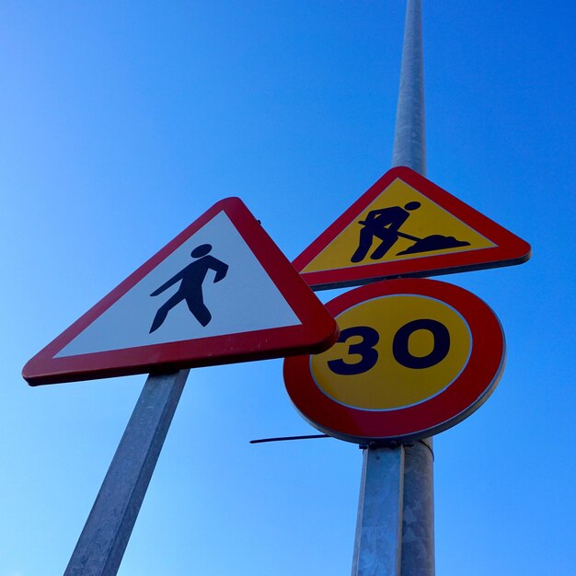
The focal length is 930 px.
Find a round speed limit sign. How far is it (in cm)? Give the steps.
Pixel: (400, 362)
Edges: (292, 400), (500, 325)
Size in the image = sqrt((500 - 292)^2 + (400 - 325)^2) = 221 px
Physical size: about 59.0 cm
Depth = focal length * physical size / size in the image = 930 * 59.0 / 221 = 248.3 cm
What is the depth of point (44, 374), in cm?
237.4
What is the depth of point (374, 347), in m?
2.556
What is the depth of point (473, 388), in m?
2.329
